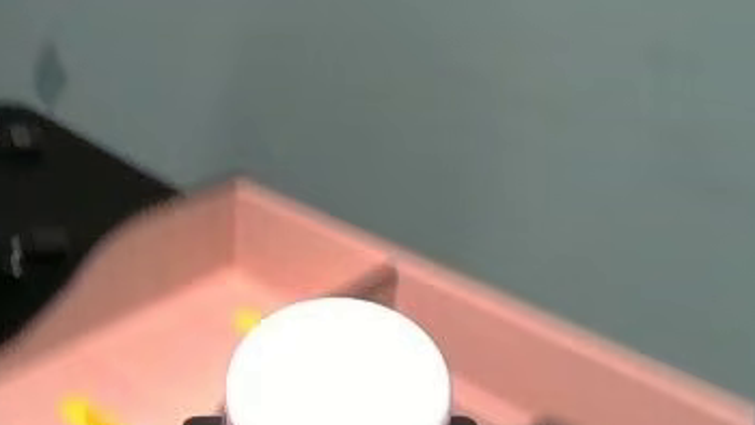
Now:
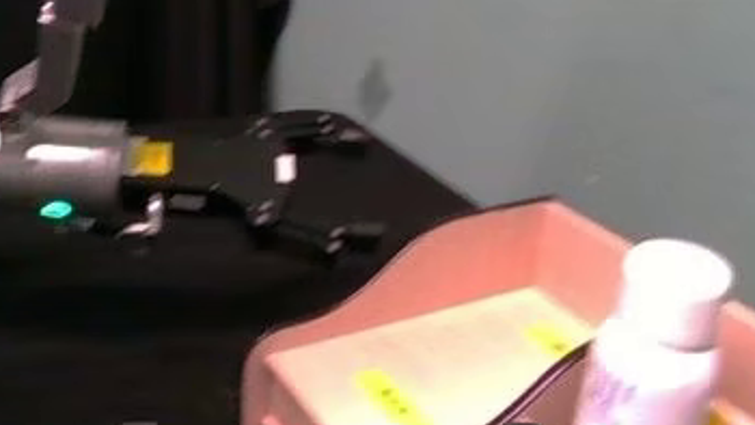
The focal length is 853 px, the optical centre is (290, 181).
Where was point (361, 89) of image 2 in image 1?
[36, 74]
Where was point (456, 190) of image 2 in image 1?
[148, 172]
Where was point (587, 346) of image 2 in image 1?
hidden
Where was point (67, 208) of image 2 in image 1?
out of view
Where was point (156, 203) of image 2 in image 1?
out of view
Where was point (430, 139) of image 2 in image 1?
[116, 122]
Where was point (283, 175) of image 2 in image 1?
out of view
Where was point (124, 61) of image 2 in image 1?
out of view
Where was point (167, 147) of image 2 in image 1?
out of view
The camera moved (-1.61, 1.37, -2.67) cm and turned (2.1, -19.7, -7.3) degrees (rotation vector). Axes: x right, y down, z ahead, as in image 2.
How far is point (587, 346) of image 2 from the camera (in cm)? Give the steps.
In image 1: hidden, so can't triangulate
Depth by eye ≈ 35.5 cm
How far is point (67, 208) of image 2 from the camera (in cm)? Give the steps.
In image 1: out of view, so can't triangulate
Depth by eye ≈ 47.5 cm
